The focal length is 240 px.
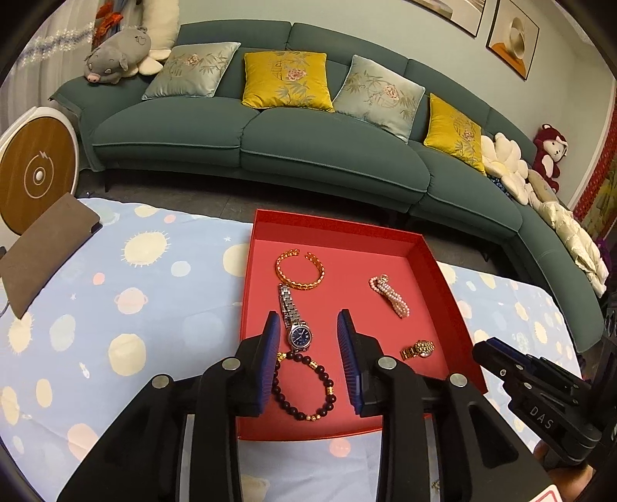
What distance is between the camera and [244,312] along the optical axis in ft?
0.638

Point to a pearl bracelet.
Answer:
(390,295)

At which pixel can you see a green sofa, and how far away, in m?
(270, 139), 0.704 m

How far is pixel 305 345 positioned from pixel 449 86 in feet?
5.423

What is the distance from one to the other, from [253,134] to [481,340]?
81.0cm

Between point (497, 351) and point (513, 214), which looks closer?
point (497, 351)

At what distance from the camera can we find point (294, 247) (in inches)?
12.36

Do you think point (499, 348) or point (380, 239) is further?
point (380, 239)

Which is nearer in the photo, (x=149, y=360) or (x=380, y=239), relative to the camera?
(x=149, y=360)

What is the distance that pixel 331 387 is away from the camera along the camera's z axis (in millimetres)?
196

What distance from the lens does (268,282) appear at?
0.265m

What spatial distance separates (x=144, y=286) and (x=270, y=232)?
0.169 metres

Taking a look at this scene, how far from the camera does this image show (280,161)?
0.734 m

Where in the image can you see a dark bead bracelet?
(305,390)

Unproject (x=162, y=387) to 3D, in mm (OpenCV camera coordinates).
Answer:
(-50, 43, 61)

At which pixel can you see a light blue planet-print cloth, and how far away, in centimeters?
[116, 309], 19.1 centimeters

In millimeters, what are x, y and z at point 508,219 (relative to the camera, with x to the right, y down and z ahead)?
(981, -198, 871)

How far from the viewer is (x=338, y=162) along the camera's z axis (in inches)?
29.16

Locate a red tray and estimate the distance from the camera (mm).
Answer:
[432,277], 292 mm

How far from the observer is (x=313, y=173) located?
0.763 meters

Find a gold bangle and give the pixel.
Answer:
(300, 269)

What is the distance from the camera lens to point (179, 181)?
3.301 ft

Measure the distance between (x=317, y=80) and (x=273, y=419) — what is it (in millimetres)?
1212
